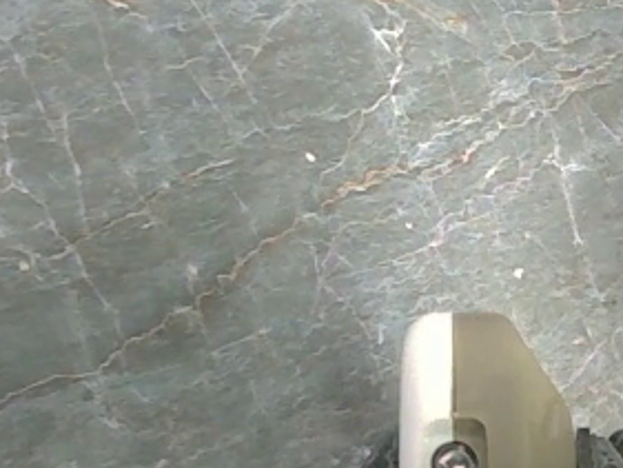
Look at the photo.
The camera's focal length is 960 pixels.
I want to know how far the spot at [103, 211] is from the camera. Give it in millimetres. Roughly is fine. approximately 211 millimeters
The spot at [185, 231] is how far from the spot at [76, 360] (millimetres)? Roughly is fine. approximately 35 millimeters
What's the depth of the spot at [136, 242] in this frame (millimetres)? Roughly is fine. approximately 213 millimeters
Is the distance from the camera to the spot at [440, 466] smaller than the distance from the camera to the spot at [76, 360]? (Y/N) Y
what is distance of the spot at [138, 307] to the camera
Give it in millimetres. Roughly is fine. approximately 210 millimeters
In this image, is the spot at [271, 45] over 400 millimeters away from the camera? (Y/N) N
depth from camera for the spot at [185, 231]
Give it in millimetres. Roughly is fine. approximately 217 millimeters
